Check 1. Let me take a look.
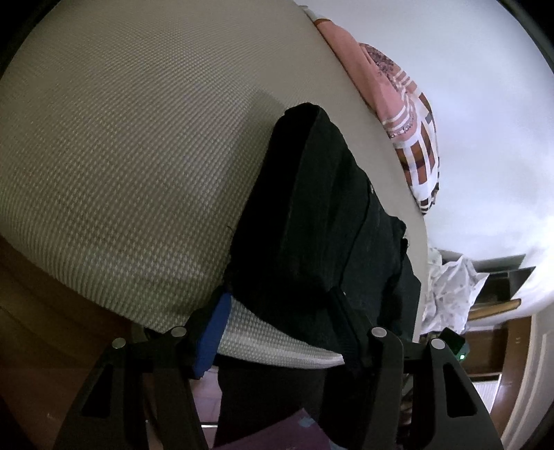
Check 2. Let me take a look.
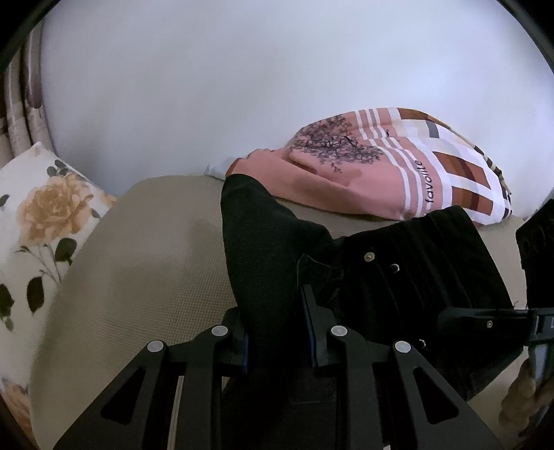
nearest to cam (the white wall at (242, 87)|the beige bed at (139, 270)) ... the beige bed
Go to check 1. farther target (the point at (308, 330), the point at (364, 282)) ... the point at (364, 282)
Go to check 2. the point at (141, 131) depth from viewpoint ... 41 centimeters
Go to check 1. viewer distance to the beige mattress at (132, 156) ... 9 centimeters
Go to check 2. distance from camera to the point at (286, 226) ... 13 centimeters
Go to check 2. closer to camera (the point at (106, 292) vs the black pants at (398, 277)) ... the black pants at (398, 277)
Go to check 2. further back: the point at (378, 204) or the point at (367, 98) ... the point at (367, 98)
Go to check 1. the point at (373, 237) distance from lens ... 23 centimeters
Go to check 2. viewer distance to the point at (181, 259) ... 25 centimeters
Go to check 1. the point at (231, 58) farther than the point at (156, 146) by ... 4 centimeters
